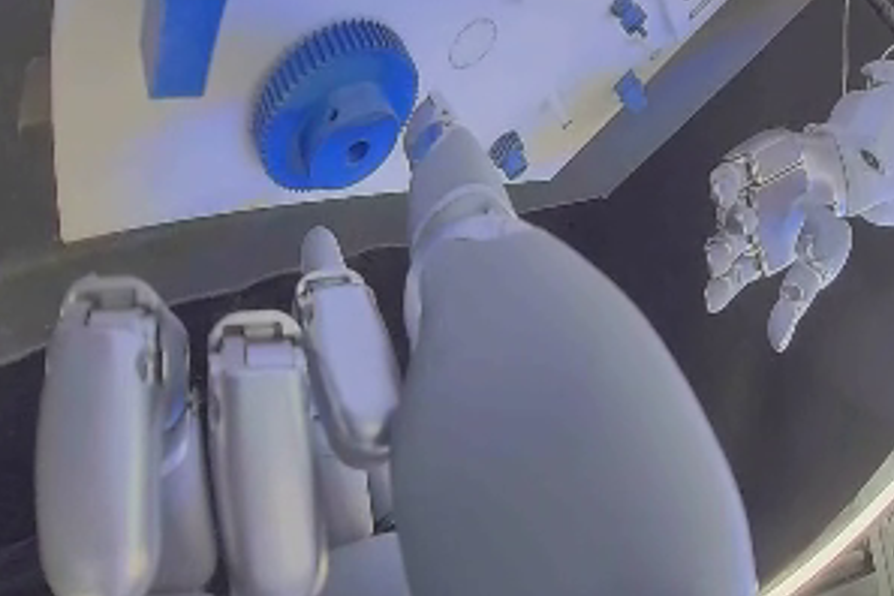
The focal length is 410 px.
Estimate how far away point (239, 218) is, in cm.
17.3
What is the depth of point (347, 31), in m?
0.111
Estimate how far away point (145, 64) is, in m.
0.065
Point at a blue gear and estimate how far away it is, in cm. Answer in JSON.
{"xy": [332, 109], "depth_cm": 11.5}
